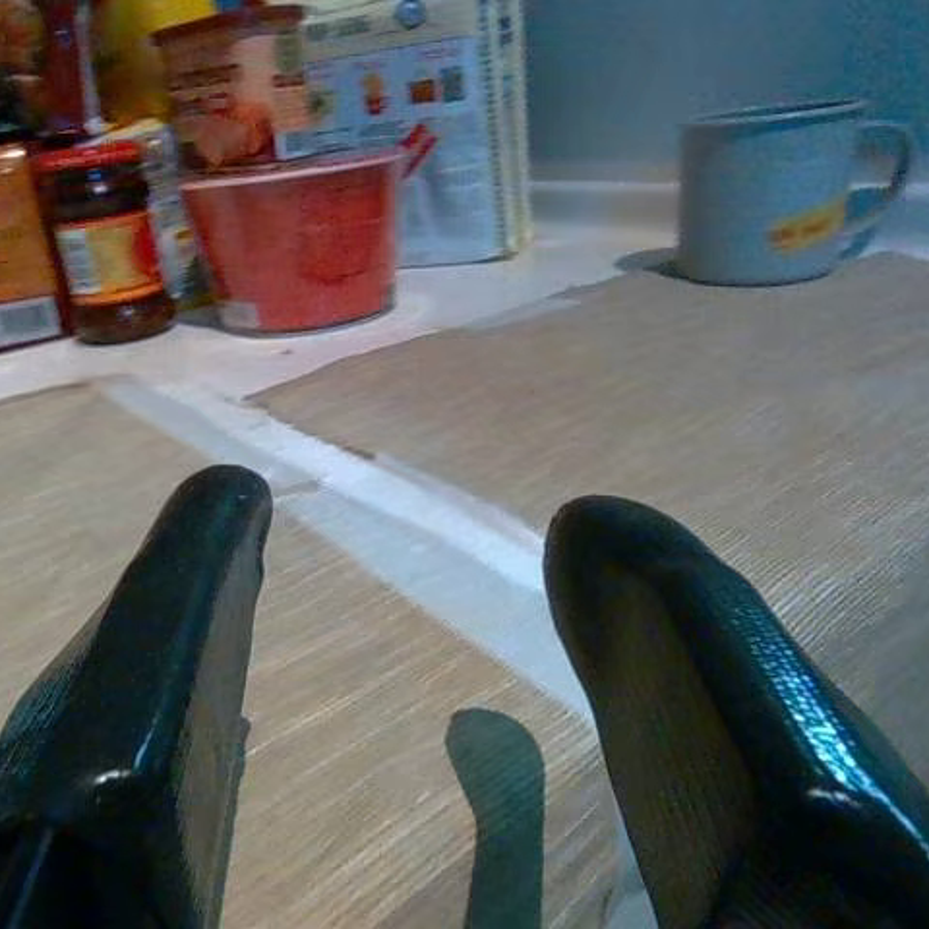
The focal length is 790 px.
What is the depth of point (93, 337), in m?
0.47
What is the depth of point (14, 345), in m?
0.48
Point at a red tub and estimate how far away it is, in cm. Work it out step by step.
Pixel: (299, 240)
Endpoints: (209, 261), (396, 232)
Apparent size = sqrt((396 - 209)^2 + (261 - 232)^2) = 189 px
True size: about 10.5 cm
Distance from the camera = focal length * true size / apparent size = 790 * 10.5 / 189 = 43.9 cm
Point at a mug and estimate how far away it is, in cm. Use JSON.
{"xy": [763, 169], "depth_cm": 37.8}
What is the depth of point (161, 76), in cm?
49.1
